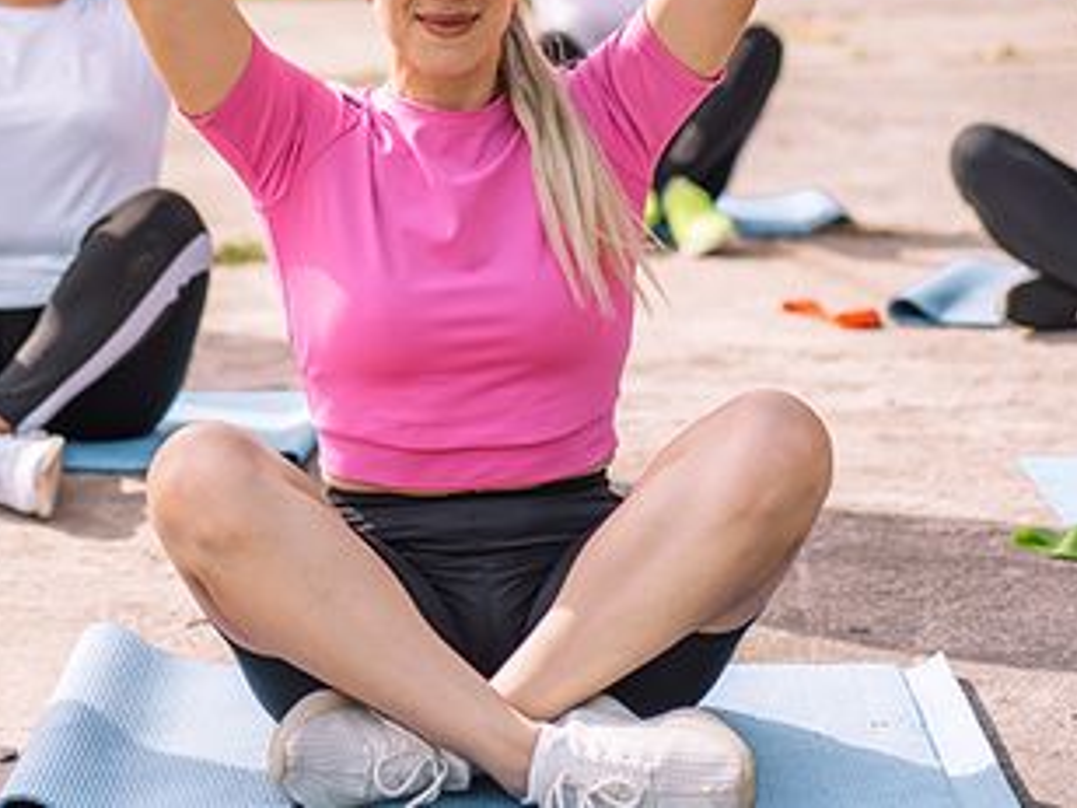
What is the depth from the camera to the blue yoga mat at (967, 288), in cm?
663.7
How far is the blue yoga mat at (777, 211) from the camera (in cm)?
800.8
